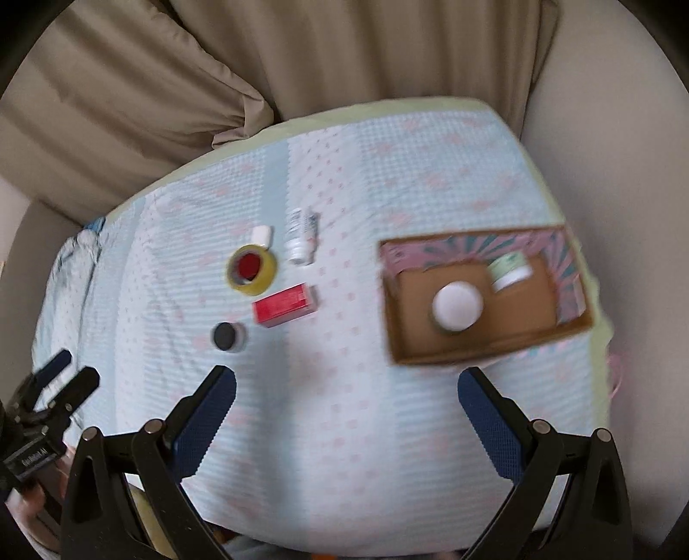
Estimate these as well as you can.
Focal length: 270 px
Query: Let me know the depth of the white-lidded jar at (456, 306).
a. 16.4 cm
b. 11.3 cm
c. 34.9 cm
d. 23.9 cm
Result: c.
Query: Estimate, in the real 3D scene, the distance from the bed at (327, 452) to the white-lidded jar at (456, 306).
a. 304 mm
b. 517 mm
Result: a.
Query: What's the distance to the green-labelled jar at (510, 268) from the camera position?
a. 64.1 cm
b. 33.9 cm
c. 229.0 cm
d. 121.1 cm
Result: b.
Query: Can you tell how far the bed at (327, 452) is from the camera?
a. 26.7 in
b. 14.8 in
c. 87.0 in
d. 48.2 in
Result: b.
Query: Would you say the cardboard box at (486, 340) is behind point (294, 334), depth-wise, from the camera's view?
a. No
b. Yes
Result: a.
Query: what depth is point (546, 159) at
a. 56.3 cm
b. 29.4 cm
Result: a.
